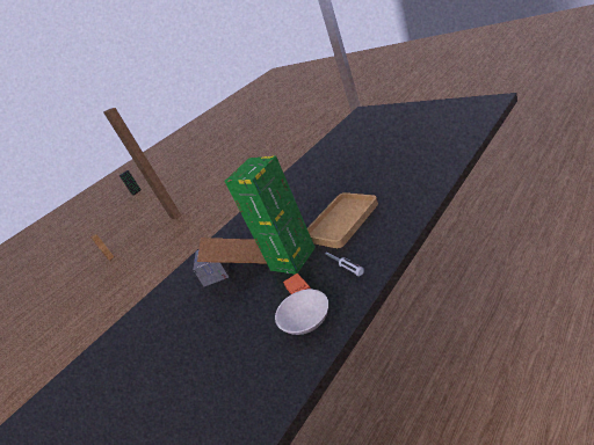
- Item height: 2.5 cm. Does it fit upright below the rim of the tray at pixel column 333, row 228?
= No
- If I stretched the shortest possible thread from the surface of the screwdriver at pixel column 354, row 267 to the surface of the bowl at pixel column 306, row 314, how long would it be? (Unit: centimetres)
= 7.9
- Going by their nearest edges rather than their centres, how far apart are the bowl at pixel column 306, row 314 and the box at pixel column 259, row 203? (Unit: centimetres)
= 8.6
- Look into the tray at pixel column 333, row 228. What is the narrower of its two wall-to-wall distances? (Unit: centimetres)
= 9.8
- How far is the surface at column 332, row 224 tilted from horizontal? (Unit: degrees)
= 0
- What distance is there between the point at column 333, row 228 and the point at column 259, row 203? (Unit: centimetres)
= 23.1
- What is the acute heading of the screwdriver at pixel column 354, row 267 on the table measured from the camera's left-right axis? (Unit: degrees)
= 54
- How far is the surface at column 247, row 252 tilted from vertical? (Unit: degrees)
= 63
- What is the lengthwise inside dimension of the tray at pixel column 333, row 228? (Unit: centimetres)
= 16.2
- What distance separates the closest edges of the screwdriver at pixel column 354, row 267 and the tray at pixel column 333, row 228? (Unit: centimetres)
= 2.6
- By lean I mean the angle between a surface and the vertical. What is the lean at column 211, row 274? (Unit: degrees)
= 0
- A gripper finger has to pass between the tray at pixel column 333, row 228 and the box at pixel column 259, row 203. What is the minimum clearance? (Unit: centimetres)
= 1.2
